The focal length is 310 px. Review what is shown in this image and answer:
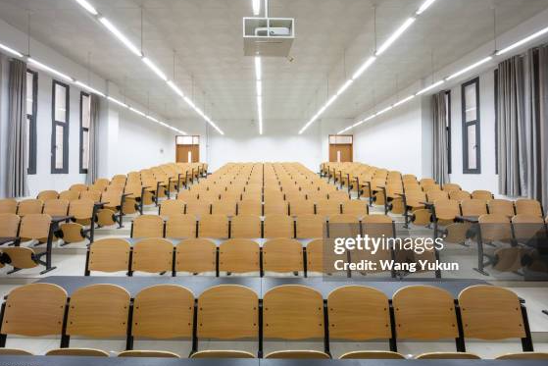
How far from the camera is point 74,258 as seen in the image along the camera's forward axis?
4.65 meters

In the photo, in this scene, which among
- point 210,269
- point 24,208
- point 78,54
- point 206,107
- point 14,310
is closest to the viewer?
point 14,310

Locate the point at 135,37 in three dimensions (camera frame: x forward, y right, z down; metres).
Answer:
(6.93, -3.15, -3.31)

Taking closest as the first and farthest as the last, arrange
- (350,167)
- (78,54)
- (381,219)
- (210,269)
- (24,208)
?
(210,269)
(381,219)
(24,208)
(78,54)
(350,167)

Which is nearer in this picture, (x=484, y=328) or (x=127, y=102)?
(x=484, y=328)

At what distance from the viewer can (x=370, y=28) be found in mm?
6609

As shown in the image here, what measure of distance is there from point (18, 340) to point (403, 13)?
7507 millimetres

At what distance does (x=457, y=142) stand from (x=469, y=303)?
29.1ft

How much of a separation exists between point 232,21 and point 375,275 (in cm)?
540

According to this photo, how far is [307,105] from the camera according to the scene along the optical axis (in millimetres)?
14444

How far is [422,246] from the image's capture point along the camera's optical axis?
13.2ft

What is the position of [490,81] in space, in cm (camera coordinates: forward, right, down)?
(798, 558, -260)

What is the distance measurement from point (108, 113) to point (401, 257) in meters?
10.8

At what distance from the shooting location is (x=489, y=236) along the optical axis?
14.4 feet

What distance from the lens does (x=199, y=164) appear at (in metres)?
14.7

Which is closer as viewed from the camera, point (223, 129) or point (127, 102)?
point (127, 102)

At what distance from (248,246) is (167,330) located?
1.33 meters

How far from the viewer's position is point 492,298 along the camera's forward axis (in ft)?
7.18

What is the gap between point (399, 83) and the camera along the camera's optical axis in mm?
11168

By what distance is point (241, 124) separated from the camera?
18482 millimetres

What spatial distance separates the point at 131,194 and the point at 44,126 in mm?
3741

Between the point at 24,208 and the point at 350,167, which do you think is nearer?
the point at 24,208

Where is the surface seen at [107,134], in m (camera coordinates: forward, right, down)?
(10.76, -5.93, -1.71)
